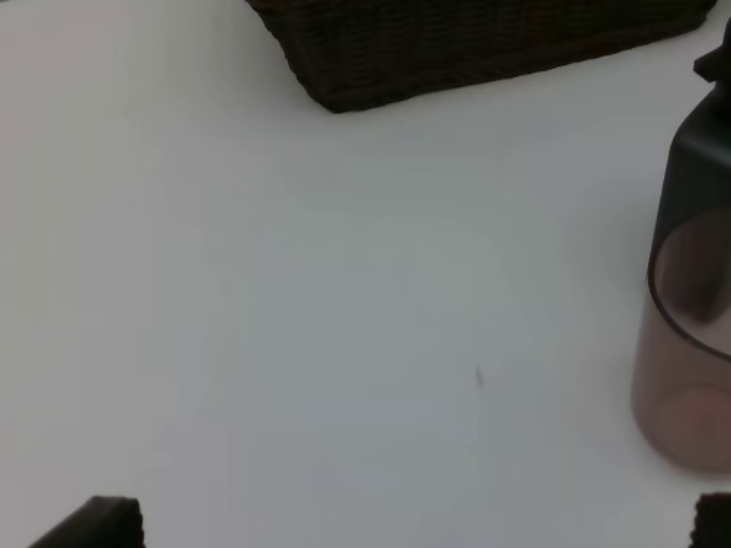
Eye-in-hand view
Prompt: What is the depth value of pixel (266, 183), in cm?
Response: Depth: 48.0 cm.

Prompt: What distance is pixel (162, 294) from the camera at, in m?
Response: Looks like 0.439 m.

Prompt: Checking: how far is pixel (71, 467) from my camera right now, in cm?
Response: 38.6 cm.

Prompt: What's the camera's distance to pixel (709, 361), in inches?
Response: That's 11.3 in.

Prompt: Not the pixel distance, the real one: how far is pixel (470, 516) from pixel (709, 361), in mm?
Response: Looks like 120 mm.

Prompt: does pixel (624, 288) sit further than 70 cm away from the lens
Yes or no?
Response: no

